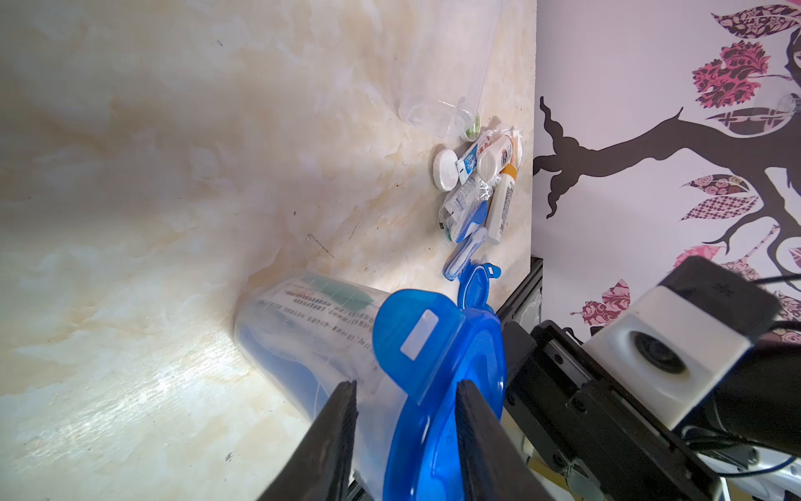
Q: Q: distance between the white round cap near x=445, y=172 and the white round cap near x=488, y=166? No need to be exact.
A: 0.07m
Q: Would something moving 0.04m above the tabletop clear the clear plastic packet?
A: Yes
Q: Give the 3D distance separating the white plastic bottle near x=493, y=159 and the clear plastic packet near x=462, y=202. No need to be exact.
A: 0.06m
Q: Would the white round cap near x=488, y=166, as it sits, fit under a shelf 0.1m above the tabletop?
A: Yes
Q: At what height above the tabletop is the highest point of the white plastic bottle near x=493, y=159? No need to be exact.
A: 0.04m
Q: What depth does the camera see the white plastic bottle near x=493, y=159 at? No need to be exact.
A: 0.34m
